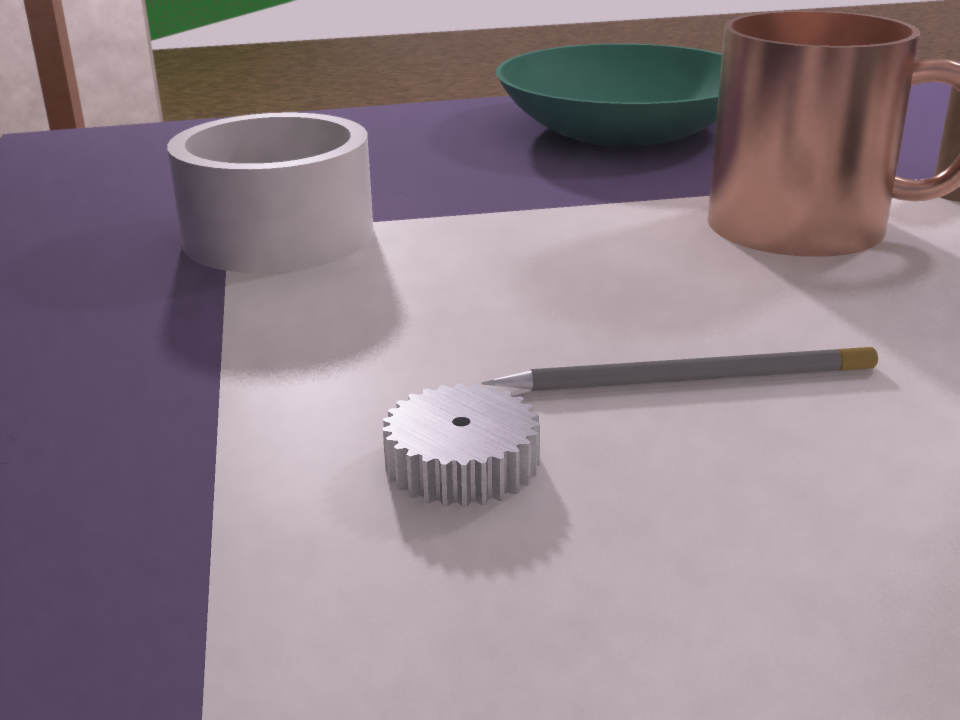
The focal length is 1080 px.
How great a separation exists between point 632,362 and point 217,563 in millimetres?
164

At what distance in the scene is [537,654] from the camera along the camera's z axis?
268mm

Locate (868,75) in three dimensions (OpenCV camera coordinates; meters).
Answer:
(0.163, -0.120, 0.455)

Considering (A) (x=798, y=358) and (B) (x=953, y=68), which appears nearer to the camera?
(A) (x=798, y=358)

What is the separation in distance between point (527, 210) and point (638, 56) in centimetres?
23.3

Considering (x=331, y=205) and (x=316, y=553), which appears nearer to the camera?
(x=316, y=553)

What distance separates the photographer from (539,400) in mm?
379

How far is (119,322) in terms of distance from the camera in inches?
17.37

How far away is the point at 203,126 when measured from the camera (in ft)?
1.71

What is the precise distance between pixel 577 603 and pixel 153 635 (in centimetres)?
11.0

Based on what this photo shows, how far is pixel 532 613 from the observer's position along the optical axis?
0.28 m

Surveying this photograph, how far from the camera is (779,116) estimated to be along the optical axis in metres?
0.47

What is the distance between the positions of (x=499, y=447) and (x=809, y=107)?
0.768ft

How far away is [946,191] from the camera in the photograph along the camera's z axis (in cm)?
49.5

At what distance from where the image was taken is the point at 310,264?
48.8 centimetres

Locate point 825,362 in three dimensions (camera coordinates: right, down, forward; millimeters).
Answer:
(125, 1, 390)

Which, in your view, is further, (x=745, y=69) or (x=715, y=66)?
(x=715, y=66)
